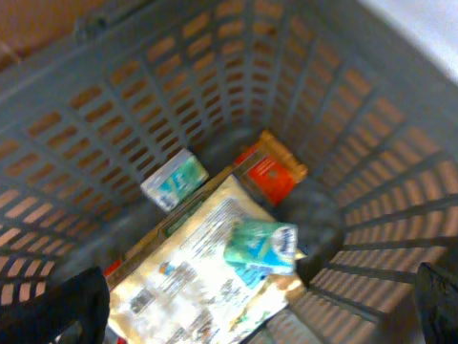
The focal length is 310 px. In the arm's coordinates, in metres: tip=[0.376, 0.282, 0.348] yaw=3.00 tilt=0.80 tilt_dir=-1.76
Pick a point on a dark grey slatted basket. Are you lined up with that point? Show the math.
Dark grey slatted basket: at (178, 75)
Where the gripper would land, going straight down: (251, 283)
Error right in the picture ≈ -0.074 m
Error up in the picture ≈ 0.188 m
Picture right, in the arm's axes = (cos(yaw), sin(yaw)) = (cos(3.00), sin(3.00)) = (-0.990, 0.141)
Picture up, in the arm's axes = (-sin(yaw), cos(yaw)) = (-0.141, -0.990)
Move = error right × picture right + error up × picture up = -0.074 × (-0.990, 0.141) + 0.188 × (-0.141, -0.990) = (0.047, -0.197) m
Goal = tip + move = (0.376, 0.282) + (0.047, -0.197) = (0.423, 0.085) m
Distance to move = √(0.047² + (-0.197)²) = 0.203 m
Lined up (within 0.02 m)? 0.203 ≥ 0.02, so no
